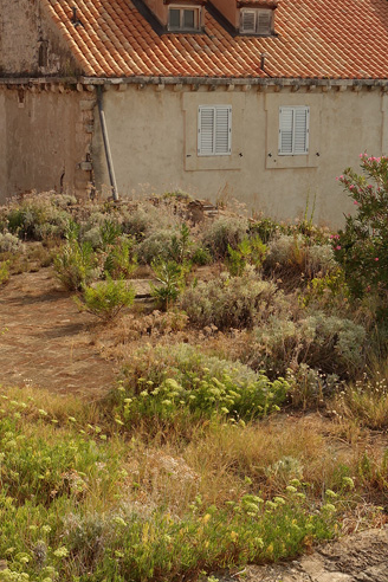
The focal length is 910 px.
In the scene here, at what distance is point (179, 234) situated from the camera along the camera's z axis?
11.1 meters

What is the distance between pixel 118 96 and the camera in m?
19.4

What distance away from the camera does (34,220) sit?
13.1 meters

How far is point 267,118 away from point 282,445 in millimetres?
16796

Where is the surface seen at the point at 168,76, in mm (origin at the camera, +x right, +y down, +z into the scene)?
(-559, -4717, 19775)

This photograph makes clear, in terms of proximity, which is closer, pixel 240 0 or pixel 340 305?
pixel 340 305

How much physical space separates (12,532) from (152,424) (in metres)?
2.03

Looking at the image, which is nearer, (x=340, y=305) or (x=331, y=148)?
(x=340, y=305)

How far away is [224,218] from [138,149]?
8.33 m

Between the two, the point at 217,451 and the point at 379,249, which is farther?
the point at 379,249

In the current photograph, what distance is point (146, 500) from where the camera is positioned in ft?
14.8

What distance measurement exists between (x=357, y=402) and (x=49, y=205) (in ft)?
26.8

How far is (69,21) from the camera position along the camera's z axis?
20.6 meters

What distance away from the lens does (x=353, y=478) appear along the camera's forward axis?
16.3 feet

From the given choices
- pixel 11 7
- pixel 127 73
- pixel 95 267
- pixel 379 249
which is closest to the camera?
pixel 379 249

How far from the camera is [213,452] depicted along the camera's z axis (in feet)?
17.4

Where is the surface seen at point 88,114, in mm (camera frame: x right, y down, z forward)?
(-2261, -3783, 19250)

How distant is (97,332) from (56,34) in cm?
1389

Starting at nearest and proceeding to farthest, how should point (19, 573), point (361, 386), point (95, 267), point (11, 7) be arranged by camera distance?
point (19, 573) → point (361, 386) → point (95, 267) → point (11, 7)

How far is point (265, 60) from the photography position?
21.6 m

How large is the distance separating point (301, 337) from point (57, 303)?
10.6 ft

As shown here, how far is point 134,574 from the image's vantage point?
3.75 m

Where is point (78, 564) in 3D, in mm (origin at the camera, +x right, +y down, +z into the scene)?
(-468, 1107, 3719)
